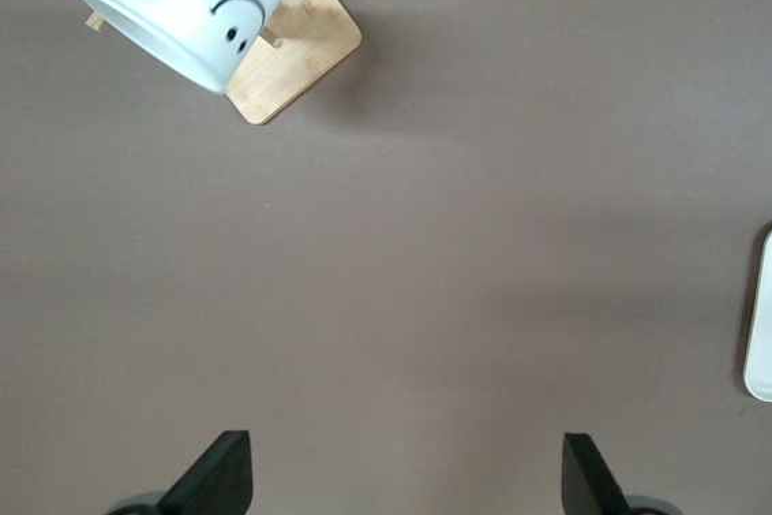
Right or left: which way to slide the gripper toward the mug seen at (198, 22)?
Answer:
left
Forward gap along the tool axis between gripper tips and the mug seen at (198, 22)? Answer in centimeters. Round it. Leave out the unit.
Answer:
16
